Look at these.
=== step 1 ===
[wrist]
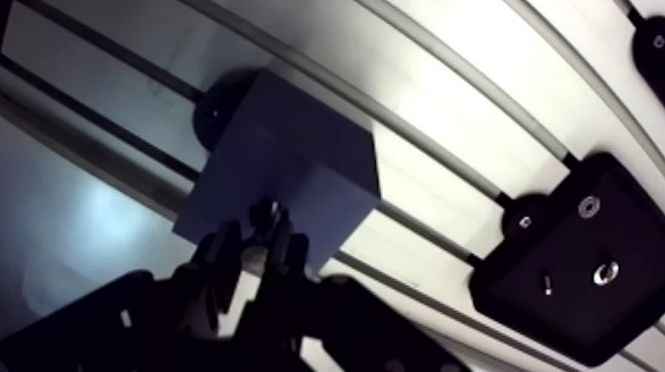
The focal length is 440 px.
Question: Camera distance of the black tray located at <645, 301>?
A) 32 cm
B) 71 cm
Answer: A

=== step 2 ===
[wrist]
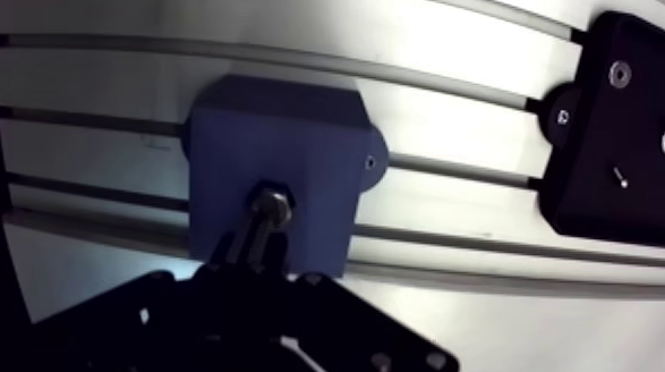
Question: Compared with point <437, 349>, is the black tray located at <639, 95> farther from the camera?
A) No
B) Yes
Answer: B

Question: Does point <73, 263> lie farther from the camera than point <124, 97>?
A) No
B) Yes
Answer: B

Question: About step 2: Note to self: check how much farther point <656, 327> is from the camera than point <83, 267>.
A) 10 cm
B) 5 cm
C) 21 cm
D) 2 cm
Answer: B

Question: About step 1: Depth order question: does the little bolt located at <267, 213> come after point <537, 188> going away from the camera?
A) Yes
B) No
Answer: B

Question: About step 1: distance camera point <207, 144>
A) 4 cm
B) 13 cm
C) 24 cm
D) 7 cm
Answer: C

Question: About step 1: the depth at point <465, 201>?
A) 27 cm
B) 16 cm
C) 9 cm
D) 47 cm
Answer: A

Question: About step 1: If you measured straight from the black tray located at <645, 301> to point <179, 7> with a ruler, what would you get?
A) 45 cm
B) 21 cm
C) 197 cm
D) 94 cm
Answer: A

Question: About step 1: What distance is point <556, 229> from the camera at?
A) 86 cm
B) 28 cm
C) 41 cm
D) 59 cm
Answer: B

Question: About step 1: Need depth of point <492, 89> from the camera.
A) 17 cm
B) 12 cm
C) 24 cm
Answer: C

